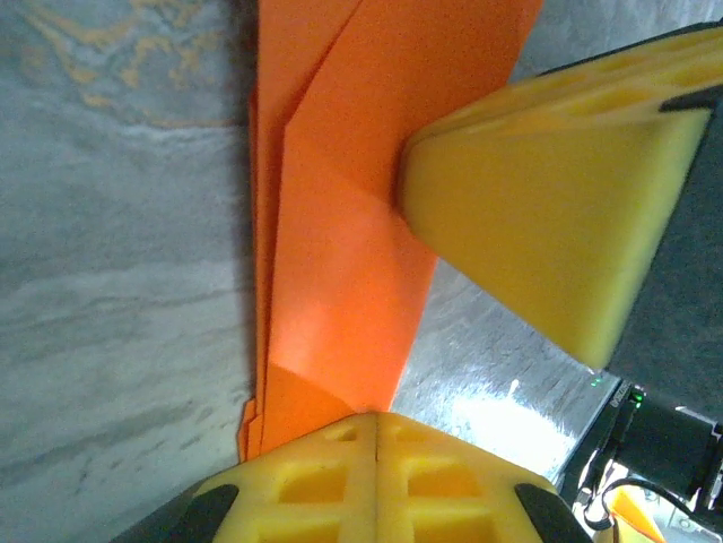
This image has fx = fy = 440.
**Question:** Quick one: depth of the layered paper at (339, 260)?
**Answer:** 0.070m or so.

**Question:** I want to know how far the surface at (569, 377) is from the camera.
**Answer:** 0.226m, roughly.

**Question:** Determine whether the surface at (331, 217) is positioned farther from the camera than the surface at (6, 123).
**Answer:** yes

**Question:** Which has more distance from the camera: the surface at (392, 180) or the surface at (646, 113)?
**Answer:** The surface at (392, 180), by depth.

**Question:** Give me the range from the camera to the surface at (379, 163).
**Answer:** Around 0.069m.

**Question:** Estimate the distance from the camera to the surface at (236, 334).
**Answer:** That's 0.062m.

